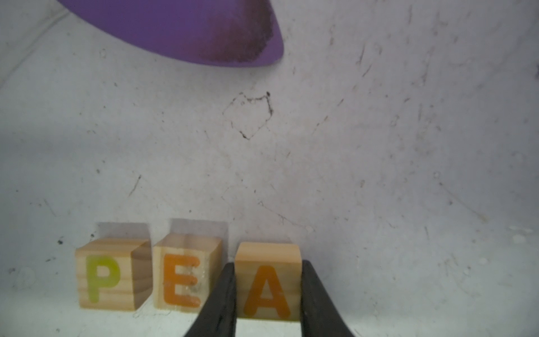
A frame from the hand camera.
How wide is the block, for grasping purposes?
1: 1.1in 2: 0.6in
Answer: 1
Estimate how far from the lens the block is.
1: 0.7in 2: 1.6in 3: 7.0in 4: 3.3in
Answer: 4
